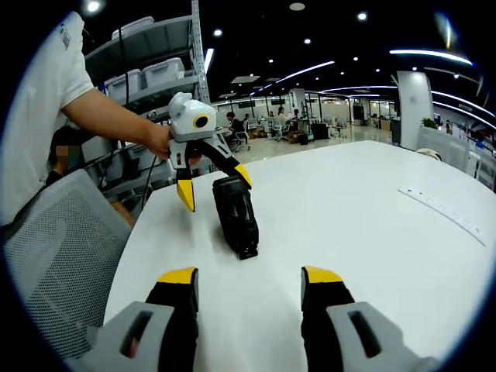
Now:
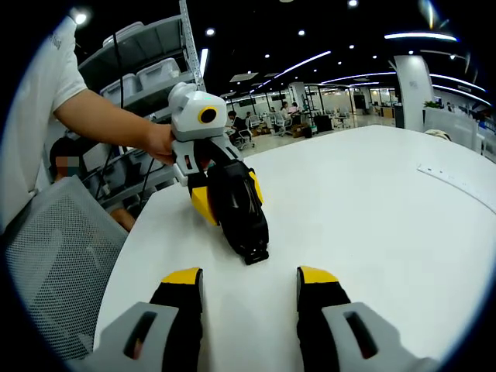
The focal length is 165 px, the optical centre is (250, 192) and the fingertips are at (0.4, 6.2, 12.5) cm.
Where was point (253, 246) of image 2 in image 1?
[246, 245]
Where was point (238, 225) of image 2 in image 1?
[236, 228]
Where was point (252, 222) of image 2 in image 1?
[246, 226]
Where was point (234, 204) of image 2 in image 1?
[235, 214]
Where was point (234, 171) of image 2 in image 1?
[235, 187]
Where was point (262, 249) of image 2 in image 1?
[253, 248]
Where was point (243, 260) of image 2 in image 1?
[238, 256]
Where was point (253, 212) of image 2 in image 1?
[248, 220]
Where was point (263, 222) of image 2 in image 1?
[255, 227]
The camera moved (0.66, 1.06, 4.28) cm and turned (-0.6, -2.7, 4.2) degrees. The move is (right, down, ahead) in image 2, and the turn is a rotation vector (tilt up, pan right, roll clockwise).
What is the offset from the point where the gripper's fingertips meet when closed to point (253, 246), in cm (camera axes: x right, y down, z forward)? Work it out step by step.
In image 1: (246, 245)
Lens distortion: small
With the camera's turn undone = (246, 245) rotated by (0.6, 2.7, -4.2) degrees = (258, 243)
Shift in x = 258 − 253 = 5 px, too small to triangulate
Depth ≈ 15.0 cm
Right of the camera ≈ 0.2 cm
Down from the camera ≈ 5.2 cm
From the fingertips = (right, down, depth) − fingertips = (0.2, 5.2, 15.0) − (0.4, 6.2, 12.5) = (-0.2, -1.0, 2.5) cm
Between the fingers? no
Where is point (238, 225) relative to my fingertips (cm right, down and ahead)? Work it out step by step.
In image 1: (236, 228)
Lens distortion: small
With the camera's turn undone = (236, 228) rotated by (0.6, 2.7, -4.2) degrees = (246, 227)
Shift in x = 246 − 238 = 8 px, too small to triangulate
Depth ≈ 15.0 cm
Right of the camera = (x − centre x) × depth / focal length = (238 − 250) × 15.0 / 165 = -1.1 cm
Down from the camera = (y − centre y) × depth / focal length = (225 − 192) × 15.0 / 165 = 3.0 cm
From the fingertips = (right, down, depth) − fingertips = (-1.1, 3.0, 15.0) − (0.4, 6.2, 12.5) = (-1.5, -3.2, 2.5) cm
Between the fingers? no
